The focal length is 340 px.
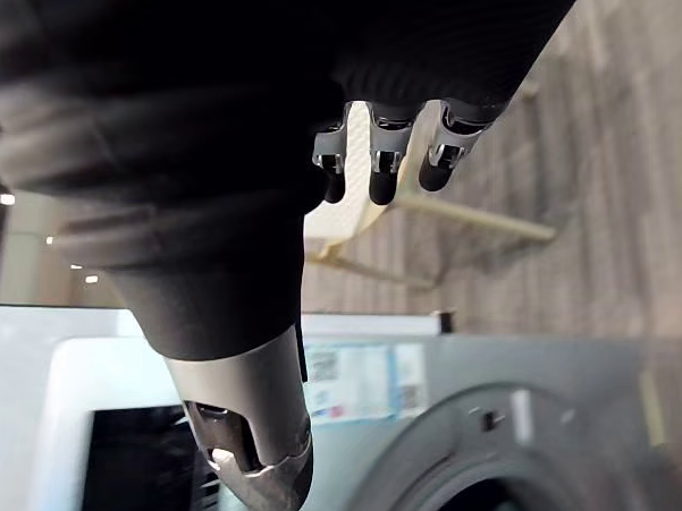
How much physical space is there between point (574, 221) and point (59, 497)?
884mm

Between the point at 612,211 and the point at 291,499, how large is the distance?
813 millimetres

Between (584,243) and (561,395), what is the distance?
0.479m

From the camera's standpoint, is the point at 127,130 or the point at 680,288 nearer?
the point at 127,130

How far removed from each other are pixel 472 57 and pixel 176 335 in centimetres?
7.7

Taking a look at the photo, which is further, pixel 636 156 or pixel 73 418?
pixel 636 156

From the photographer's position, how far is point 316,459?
24.7cm

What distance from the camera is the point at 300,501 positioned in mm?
84

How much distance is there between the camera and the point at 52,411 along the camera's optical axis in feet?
0.655

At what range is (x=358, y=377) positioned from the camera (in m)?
0.278

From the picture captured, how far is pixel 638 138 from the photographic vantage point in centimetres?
64.4

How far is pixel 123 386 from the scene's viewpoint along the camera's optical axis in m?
0.221

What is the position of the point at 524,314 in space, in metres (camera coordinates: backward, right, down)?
(-0.827, 0.441, 0.142)

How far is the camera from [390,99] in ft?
0.268

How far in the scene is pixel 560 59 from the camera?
79.5 cm

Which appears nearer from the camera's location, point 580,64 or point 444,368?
point 444,368

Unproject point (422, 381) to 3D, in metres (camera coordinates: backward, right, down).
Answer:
(-0.299, 0.072, 0.112)

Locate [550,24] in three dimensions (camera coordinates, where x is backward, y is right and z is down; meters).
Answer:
(-0.071, 0.042, -0.046)

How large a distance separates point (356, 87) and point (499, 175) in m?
0.960

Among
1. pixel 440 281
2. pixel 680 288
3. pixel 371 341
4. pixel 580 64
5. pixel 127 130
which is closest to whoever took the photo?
pixel 127 130

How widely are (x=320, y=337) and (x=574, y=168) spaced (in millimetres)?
737

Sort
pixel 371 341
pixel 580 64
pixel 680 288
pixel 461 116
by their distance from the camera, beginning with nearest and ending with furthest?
pixel 461 116
pixel 371 341
pixel 680 288
pixel 580 64

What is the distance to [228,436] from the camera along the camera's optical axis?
0.062 metres
